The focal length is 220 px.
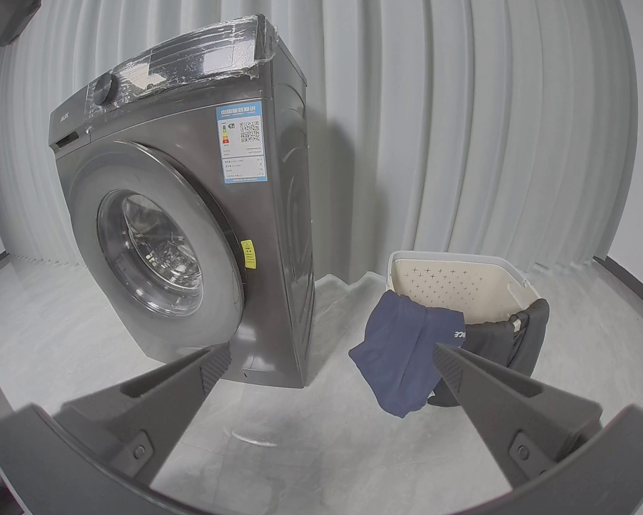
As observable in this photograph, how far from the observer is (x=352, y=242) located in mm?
901

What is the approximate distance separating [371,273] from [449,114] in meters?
0.79

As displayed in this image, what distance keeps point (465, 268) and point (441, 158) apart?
456mm

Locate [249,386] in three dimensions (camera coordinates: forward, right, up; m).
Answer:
(0.614, -0.222, -0.403)

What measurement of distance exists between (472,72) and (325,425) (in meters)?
1.26

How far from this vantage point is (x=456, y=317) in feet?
1.23

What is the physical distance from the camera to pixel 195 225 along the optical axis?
0.30 meters

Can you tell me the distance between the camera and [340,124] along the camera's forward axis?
27.65 inches

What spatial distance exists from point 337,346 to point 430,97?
978 millimetres

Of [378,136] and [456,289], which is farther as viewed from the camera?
[378,136]

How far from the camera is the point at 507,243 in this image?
0.88 metres

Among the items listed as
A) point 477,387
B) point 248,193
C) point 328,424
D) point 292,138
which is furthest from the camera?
point 328,424

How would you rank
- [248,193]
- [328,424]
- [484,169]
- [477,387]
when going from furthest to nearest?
[484,169], [328,424], [248,193], [477,387]

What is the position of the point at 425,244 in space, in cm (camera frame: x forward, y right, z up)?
(95.0, 48.0, 5.4)

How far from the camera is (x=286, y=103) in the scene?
12.73 inches

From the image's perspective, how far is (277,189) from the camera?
31.2cm

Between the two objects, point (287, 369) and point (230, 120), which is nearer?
point (230, 120)

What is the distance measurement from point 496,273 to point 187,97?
32.56 inches

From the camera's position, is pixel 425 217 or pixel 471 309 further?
pixel 425 217

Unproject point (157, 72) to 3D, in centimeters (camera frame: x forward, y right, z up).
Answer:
(20.3, -24.3, 26.2)

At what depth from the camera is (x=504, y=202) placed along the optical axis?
2.687 feet

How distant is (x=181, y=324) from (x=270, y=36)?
56.6 centimetres

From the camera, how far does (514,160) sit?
2.347ft
